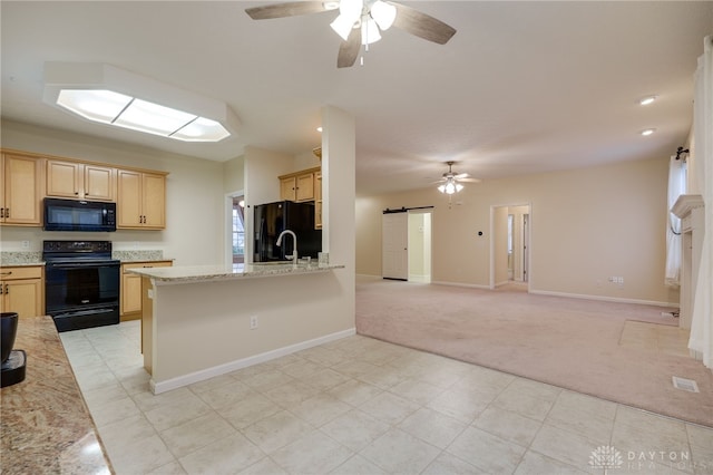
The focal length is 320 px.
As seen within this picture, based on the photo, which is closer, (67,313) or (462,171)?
(67,313)

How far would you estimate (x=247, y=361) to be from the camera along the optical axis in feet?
9.86

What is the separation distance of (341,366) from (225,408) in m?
1.07

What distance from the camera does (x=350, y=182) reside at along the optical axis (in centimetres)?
384

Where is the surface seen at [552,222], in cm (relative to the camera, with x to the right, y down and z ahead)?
(411, -32, 672)

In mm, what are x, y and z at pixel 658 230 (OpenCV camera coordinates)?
(5307, -127, 5613)

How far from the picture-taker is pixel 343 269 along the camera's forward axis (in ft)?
12.6

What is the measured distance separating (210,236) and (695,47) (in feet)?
20.9

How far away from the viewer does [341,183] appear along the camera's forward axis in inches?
147

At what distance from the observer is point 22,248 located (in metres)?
4.08

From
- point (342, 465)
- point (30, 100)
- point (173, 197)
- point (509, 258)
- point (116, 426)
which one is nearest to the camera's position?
point (342, 465)

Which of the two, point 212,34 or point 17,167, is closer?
point 212,34

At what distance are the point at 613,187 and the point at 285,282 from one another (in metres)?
6.35

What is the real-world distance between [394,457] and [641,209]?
6.57 meters

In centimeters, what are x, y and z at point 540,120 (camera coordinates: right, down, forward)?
(228, -144, 396)

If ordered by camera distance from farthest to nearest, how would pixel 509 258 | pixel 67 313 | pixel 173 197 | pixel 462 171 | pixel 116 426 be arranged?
pixel 509 258 > pixel 462 171 > pixel 173 197 > pixel 67 313 > pixel 116 426

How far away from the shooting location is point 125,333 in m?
4.00

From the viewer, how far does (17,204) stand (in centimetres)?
389

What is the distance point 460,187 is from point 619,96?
3.36 meters

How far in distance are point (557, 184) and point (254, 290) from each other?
648 centimetres

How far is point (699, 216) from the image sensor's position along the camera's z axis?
3.41 m

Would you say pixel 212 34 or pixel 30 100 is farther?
pixel 30 100

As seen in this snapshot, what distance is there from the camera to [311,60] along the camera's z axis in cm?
268
